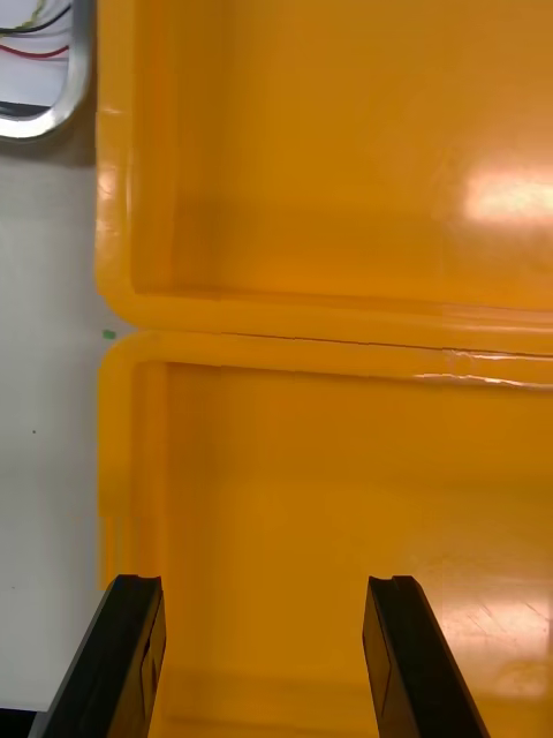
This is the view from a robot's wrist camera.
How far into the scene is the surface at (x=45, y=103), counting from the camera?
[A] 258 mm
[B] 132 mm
A
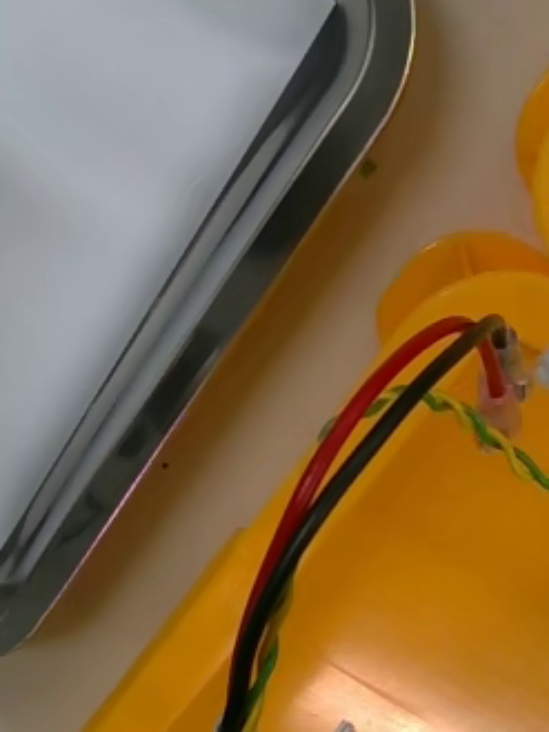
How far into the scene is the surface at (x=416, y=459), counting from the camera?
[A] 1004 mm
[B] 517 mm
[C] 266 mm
C
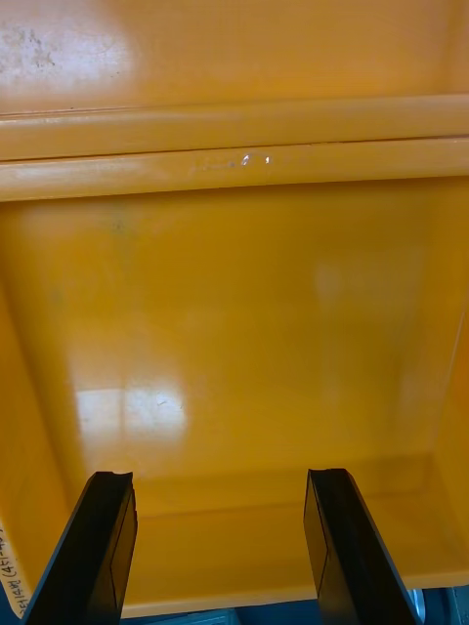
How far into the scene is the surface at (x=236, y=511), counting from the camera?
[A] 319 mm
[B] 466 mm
A
